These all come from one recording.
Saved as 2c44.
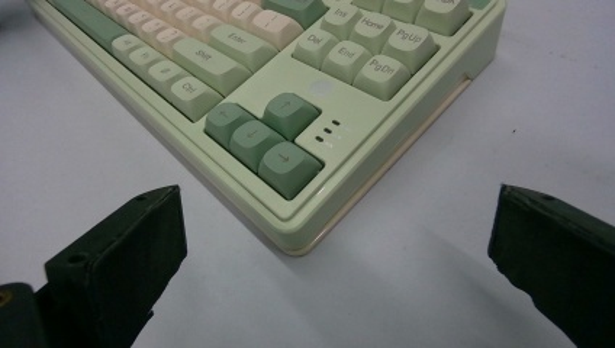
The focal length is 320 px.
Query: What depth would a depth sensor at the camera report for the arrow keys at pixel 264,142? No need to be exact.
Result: 0.12 m
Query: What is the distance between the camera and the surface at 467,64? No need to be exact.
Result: 0.15 m
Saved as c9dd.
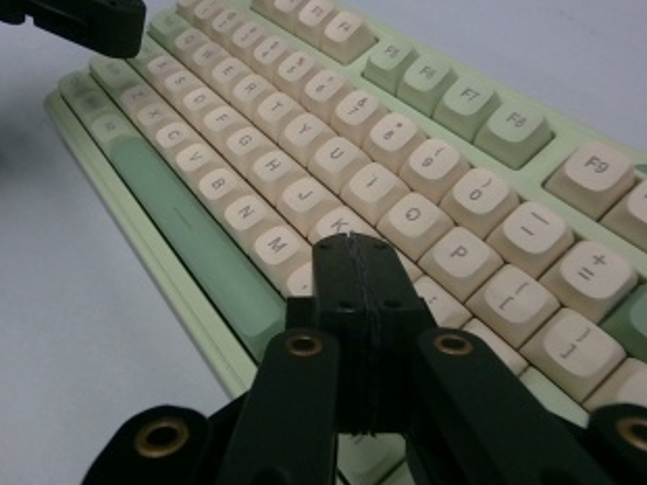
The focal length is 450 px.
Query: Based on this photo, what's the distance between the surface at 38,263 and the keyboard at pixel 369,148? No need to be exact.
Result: 0.16 m
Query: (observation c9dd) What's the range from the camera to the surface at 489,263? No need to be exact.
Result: 0.13 m
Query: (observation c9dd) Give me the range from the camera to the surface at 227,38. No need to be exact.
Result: 0.21 m
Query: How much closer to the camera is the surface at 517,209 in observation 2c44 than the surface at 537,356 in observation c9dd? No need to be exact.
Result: 0.04 m
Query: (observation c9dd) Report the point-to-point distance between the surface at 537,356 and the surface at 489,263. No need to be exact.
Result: 0.03 m
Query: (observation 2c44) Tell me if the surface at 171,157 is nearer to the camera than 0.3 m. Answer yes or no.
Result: Yes
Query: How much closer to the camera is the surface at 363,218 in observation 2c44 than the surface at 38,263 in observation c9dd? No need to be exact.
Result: 0.07 m
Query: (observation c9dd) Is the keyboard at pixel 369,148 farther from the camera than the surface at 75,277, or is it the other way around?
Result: The surface at 75,277
